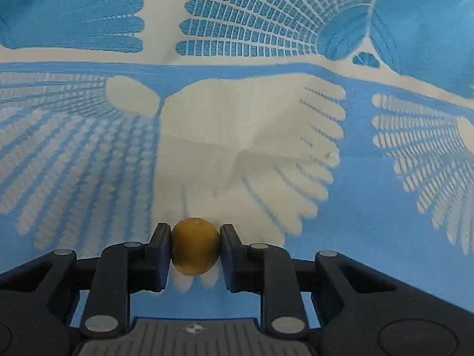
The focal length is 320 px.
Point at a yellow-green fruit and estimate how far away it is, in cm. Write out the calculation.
Position in the image: (195, 236)
Endpoints: (195, 217), (195, 275)
Size in the image = 275 - 217 = 58 px
Real size ~ 2.5 cm
Depth = focal length * real size / size in the image = 320 * 2.5 / 58 = 13.8 cm
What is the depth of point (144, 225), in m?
0.168
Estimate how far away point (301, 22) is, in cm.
19.3
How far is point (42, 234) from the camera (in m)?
0.159
